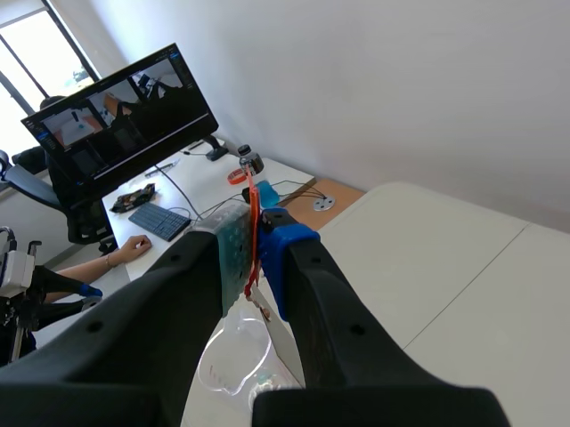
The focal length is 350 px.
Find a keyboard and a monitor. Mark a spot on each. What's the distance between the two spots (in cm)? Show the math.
Keyboard: at (157, 220), depth ~ 138.9 cm
Monitor: at (129, 120), depth ~ 133.7 cm
Difference in the image plane ~ 39.7 cm
Depth difference = 138.9 - 133.7 = 5.2 cm
Distance = sqrt(difference in the image plane**2 + depth difference**2) = sqrt(39.7**2 + 5.2**2) = 40.0 cm
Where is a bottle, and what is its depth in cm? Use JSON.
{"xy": [250, 159], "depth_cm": 107.9}
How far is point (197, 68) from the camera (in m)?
1.570
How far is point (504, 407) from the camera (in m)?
0.335
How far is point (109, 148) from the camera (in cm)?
133.8
